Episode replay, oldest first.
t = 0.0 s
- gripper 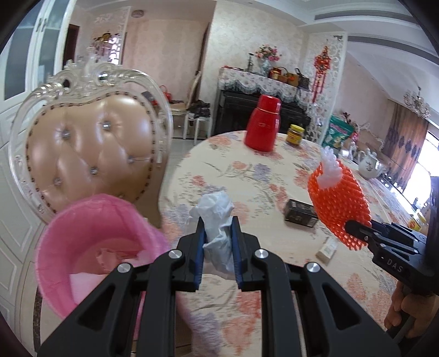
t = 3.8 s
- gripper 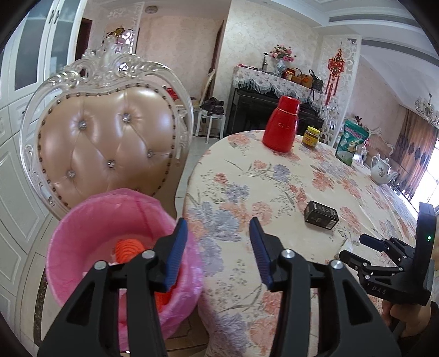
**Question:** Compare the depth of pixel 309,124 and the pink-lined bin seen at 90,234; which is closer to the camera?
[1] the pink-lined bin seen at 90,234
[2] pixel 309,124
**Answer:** [1] the pink-lined bin seen at 90,234

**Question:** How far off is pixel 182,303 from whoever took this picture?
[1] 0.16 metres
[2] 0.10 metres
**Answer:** [1] 0.16 metres

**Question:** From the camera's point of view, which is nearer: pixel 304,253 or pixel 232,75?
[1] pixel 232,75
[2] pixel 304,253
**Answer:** [2] pixel 304,253

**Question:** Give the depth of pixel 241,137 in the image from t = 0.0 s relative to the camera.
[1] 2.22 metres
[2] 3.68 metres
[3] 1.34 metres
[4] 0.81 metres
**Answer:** [4] 0.81 metres

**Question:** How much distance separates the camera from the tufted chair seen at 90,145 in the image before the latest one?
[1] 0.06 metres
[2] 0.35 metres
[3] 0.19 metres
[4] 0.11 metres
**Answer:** [2] 0.35 metres

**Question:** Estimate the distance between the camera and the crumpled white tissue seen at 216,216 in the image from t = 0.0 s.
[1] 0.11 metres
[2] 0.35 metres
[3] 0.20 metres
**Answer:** [1] 0.11 metres

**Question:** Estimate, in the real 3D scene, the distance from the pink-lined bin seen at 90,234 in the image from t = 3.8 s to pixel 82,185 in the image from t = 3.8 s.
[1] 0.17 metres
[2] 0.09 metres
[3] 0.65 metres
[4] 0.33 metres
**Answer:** [1] 0.17 metres

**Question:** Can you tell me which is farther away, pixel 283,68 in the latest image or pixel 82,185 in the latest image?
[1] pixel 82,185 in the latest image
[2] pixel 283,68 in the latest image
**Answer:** [2] pixel 283,68 in the latest image

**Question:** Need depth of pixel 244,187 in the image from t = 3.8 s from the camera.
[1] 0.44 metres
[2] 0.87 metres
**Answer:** [1] 0.44 metres

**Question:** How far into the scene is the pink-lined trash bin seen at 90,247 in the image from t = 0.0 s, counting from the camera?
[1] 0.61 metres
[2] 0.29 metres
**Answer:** [2] 0.29 metres

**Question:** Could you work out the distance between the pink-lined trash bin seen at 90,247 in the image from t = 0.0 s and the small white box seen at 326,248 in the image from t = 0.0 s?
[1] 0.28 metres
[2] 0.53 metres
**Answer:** [2] 0.53 metres

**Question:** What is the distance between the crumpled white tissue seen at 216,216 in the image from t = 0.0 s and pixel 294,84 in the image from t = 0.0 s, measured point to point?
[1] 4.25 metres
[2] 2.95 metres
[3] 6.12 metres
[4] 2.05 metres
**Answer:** [2] 2.95 metres

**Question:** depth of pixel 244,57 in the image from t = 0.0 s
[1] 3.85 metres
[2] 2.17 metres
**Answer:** [2] 2.17 metres

